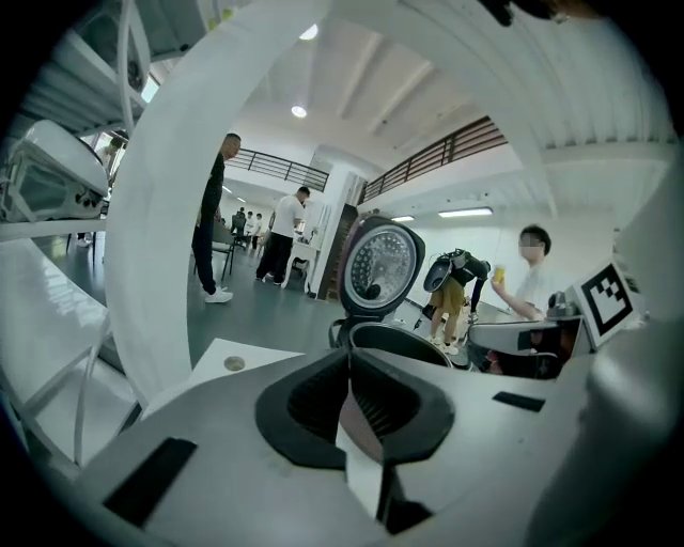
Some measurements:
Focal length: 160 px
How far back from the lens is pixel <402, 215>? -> Approximately 455.7 centimetres.
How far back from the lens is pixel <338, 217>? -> Approximately 233.9 centimetres.
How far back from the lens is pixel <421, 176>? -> Approximately 285.1 centimetres.
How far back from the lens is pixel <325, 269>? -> Approximately 241.8 centimetres.
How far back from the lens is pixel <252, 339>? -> Approximately 122.5 centimetres.
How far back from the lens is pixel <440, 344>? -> Approximately 177.6 centimetres.
